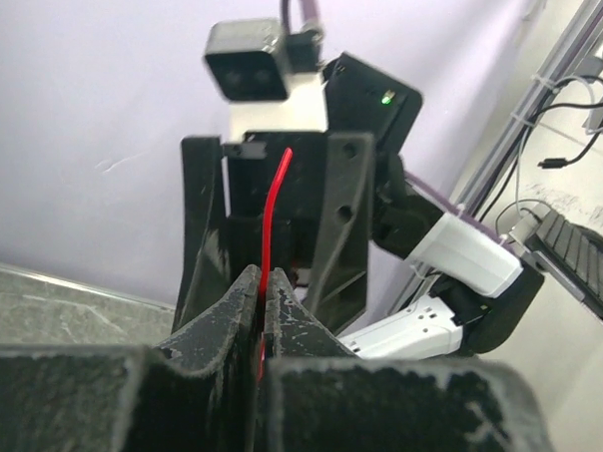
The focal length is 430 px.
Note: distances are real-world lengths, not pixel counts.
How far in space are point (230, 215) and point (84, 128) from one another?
1.556ft

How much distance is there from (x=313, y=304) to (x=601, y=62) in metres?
0.644

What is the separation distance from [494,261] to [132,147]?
0.513 m

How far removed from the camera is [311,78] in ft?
0.784

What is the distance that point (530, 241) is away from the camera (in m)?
0.587

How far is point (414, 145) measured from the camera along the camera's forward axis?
731 millimetres

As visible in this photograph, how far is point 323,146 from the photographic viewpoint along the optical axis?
22.9 centimetres

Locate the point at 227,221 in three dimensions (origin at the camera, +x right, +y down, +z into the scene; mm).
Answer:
(-42, -3, 240)

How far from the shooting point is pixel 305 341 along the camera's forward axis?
0.279 ft

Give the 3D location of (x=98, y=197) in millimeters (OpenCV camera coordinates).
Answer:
(-320, -46, 663)

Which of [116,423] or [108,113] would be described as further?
[108,113]

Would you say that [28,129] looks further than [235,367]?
Yes

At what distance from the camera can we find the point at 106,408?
3.1 centimetres

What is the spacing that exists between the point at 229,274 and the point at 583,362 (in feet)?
5.178

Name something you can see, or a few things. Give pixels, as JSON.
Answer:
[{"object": "cable", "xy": [267, 233]}]

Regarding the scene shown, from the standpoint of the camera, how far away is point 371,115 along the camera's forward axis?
0.302 m

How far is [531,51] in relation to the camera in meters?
0.699

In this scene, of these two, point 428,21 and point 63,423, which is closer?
point 63,423
